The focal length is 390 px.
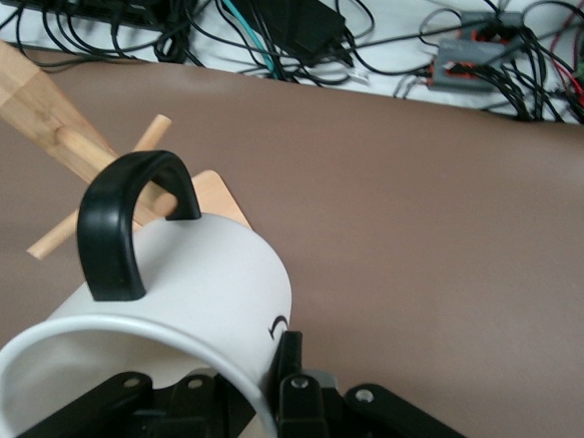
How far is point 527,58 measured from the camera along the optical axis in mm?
573

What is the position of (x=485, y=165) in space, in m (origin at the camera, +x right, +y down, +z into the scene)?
(0.268, -0.074, 0.531)

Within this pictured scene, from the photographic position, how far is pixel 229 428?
0.300 feet

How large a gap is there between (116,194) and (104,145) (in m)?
0.10

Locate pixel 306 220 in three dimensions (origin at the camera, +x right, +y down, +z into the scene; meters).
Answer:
(0.018, 0.001, 0.500)

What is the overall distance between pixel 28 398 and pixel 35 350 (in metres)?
0.02

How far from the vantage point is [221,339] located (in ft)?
0.37

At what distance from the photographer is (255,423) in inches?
5.03

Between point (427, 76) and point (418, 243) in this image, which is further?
point (427, 76)

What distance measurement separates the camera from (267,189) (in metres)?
0.51

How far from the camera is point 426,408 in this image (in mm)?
436

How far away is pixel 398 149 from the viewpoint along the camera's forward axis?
53.4 centimetres

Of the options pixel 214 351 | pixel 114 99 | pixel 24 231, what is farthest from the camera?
pixel 114 99

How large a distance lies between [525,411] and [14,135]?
727 millimetres

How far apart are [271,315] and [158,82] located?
50.3cm

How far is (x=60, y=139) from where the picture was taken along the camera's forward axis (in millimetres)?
176

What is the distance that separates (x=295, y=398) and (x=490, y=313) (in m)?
0.44

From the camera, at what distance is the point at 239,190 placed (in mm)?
508

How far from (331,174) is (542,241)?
29.2 cm

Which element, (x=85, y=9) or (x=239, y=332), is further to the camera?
(x=85, y=9)

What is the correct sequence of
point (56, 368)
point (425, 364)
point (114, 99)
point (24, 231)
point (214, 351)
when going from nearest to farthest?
point (214, 351)
point (56, 368)
point (425, 364)
point (24, 231)
point (114, 99)

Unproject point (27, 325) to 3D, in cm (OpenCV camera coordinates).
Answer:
(-30.6, 12.3, 45.0)

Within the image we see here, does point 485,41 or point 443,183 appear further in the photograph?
point 485,41
